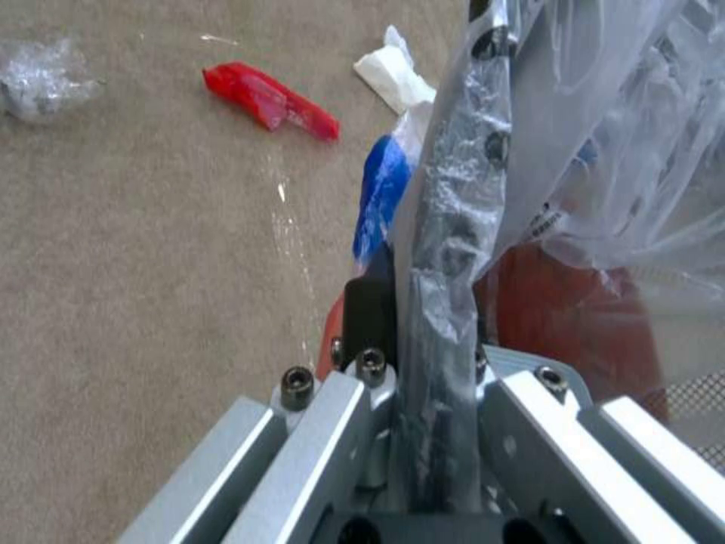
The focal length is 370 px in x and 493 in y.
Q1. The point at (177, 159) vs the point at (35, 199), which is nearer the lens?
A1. The point at (35, 199)

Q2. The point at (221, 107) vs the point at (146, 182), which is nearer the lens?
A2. The point at (146, 182)

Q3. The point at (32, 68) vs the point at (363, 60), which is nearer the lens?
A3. The point at (32, 68)

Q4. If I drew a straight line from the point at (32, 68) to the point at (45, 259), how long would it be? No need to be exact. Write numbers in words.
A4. One hundred sixty-two millimetres

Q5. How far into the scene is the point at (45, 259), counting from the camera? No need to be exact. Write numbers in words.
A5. Three hundred ninety-seven millimetres

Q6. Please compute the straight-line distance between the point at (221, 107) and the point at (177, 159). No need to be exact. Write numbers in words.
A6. One hundred six millimetres

